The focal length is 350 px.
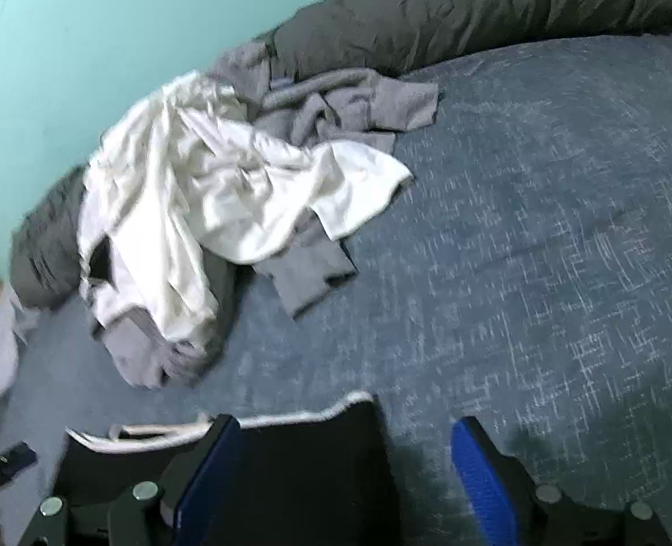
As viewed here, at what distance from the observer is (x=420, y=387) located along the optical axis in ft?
0.605

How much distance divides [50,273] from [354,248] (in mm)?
814

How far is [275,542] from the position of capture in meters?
0.143

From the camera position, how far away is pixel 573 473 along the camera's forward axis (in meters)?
0.113

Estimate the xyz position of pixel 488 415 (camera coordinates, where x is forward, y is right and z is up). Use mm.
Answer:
(154, 76, -69)

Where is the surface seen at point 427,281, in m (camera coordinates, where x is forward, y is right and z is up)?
(0.229, 0.061, -0.004)

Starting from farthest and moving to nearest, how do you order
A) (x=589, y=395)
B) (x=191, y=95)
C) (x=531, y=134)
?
(x=191, y=95) → (x=531, y=134) → (x=589, y=395)

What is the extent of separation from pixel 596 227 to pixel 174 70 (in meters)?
0.939

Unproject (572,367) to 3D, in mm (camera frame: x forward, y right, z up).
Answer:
(145, 120, -43)

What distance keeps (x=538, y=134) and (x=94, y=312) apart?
0.538 m

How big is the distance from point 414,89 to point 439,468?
0.396 meters

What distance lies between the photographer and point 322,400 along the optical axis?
21.1 cm

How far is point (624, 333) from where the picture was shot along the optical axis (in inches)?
5.43

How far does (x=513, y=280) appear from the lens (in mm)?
195

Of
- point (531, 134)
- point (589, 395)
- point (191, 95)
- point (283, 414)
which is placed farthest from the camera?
point (191, 95)

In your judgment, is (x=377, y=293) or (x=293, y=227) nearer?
(x=377, y=293)

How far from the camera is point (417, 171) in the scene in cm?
31.1

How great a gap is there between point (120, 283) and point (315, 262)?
0.225 m

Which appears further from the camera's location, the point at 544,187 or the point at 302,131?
the point at 302,131

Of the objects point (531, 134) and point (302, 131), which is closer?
point (531, 134)

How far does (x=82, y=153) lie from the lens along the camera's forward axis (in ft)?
2.842

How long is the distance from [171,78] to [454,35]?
70.9cm

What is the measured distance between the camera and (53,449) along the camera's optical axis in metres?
0.369
